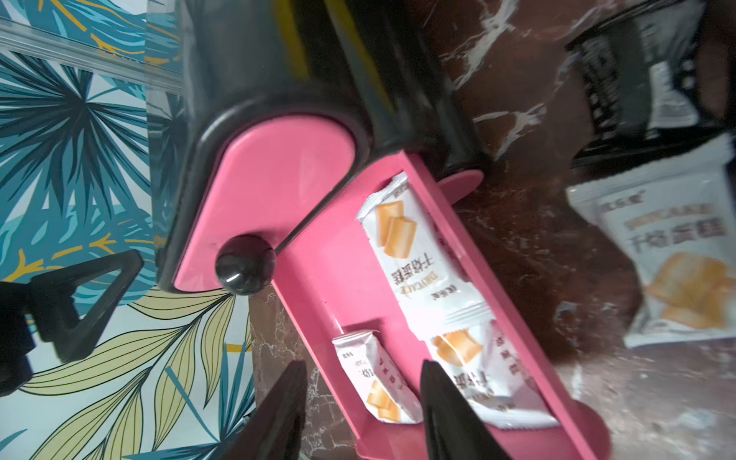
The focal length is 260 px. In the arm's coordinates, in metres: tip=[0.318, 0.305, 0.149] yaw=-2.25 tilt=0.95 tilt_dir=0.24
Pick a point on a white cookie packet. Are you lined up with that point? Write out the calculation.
White cookie packet: at (443, 304)
Going straight down, the gripper lands at: (457, 330)
Offset right in the picture: about -0.006 m
Offset up in the picture: about 0.013 m
Picture right, in the arm's axes = (cos(yaw), sin(yaw)) = (cos(-2.25), sin(-2.25)) = (-0.628, -0.778)
Picture up, in the arm's axes = (-sin(yaw), cos(yaw)) = (0.778, -0.628)
Move = offset right * picture right + offset up * picture up = -0.006 * (-0.628, -0.778) + 0.013 * (0.778, -0.628) = (0.014, -0.003) m
Goal = tip + move = (0.318, 0.305) + (0.014, -0.003) = (0.332, 0.302) m
Distance to move = sqrt(0.014^2 + (-0.003)^2) = 0.014 m
Lined up (within 0.02 m)? 0.014 < 0.02, so yes
